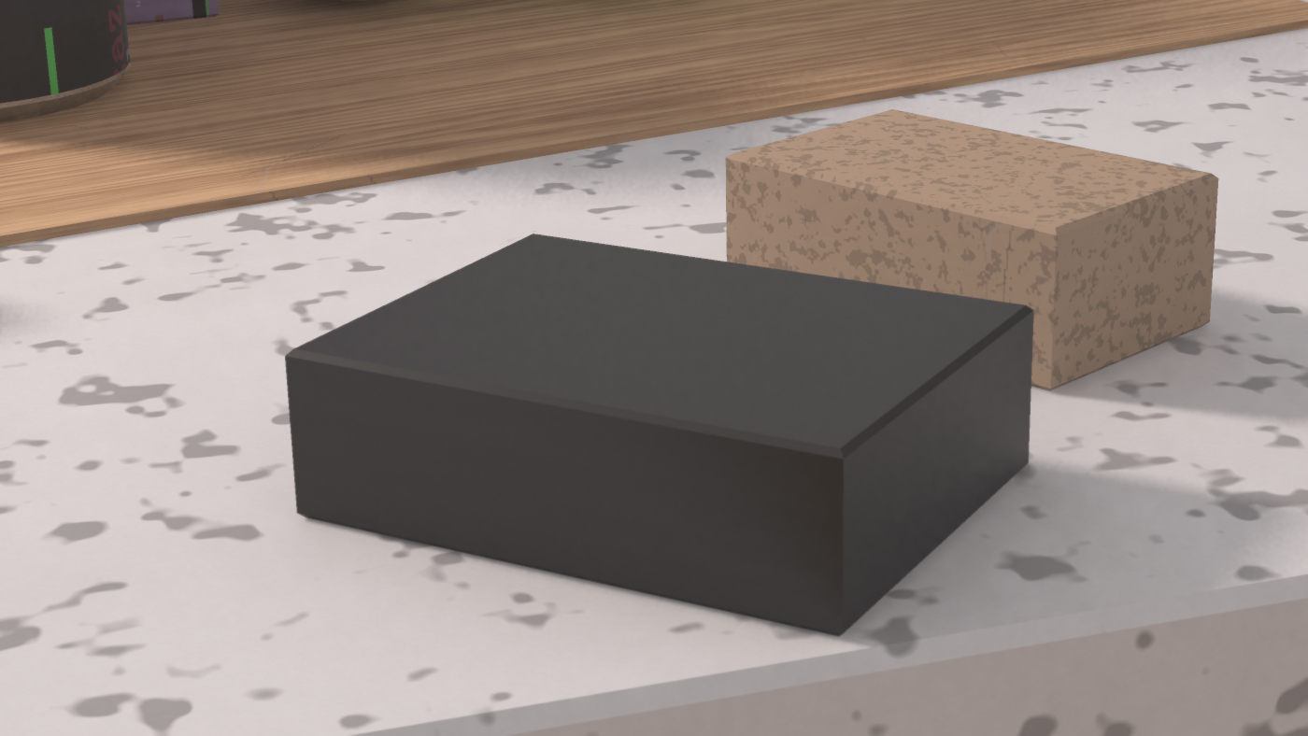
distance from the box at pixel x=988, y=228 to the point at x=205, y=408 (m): 0.114
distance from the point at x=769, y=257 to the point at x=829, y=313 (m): 0.070
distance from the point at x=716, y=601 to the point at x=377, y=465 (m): 0.047
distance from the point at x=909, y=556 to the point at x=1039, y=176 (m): 0.096
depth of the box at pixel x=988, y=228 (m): 0.336
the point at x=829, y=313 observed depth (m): 0.300
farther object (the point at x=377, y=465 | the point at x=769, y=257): point at x=769, y=257
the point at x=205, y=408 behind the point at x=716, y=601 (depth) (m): 0.067
